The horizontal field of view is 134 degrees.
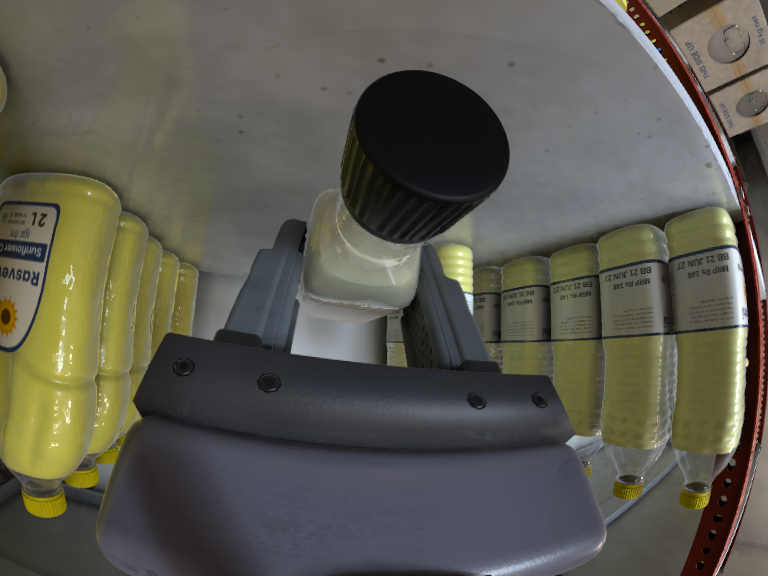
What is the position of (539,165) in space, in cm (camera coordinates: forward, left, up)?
(17.9, -9.6, 7.6)

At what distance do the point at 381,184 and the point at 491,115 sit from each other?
0.027 m

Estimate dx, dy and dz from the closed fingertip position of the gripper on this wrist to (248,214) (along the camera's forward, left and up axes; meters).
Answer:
(0.128, 0.111, 0.053)

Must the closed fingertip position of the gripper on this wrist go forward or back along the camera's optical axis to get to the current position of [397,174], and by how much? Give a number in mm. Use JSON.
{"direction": "back", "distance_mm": 105}

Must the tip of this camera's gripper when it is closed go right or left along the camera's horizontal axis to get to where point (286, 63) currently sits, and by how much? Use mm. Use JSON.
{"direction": "left", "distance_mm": 28}

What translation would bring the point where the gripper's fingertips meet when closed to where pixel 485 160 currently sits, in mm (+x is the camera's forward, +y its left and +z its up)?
(-101, -30, 7)

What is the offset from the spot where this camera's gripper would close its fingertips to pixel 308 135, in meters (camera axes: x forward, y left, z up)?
(0.013, 0.029, 0.069)

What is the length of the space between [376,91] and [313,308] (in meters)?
0.116

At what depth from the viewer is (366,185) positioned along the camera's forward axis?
5.3 cm

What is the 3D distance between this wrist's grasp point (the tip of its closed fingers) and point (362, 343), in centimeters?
52.6

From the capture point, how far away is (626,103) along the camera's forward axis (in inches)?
4.28

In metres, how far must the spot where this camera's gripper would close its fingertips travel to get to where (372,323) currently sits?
0.532

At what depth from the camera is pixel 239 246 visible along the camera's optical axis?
1.255 feet

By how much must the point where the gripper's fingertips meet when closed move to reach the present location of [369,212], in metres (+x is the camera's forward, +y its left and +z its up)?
(-0.092, -0.010, -0.001)

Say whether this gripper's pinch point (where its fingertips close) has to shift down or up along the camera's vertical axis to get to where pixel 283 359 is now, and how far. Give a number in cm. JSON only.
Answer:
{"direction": "down", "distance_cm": 2.9}

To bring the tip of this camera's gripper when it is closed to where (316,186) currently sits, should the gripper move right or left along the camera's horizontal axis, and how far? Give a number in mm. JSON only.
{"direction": "left", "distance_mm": 36}

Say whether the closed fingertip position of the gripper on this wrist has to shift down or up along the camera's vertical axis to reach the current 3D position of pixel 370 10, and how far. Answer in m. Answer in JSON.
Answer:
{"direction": "up", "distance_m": 0.082}

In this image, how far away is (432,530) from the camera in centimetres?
4.1

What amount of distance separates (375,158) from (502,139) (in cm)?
2.5

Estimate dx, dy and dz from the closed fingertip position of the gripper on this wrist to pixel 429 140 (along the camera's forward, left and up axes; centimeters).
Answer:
(-10.3, -2.1, 0.9)
